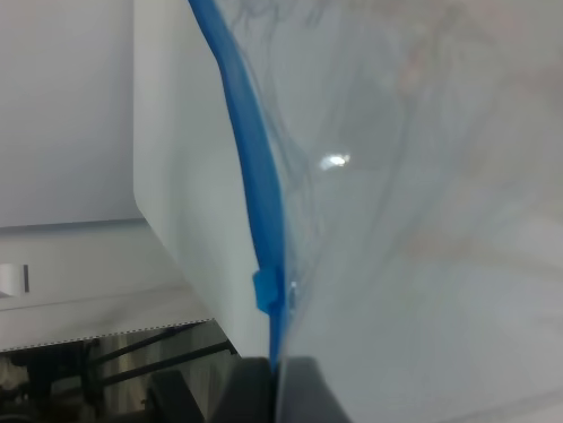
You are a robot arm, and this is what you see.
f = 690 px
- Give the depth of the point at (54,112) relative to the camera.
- 76.1 centimetres
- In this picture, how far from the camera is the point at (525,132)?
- 26.4 centimetres
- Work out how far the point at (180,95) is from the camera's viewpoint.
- 60.8 centimetres
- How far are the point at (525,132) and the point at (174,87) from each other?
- 41.2 centimetres
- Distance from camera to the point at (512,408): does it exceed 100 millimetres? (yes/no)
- yes
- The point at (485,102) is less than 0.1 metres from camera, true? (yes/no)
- no
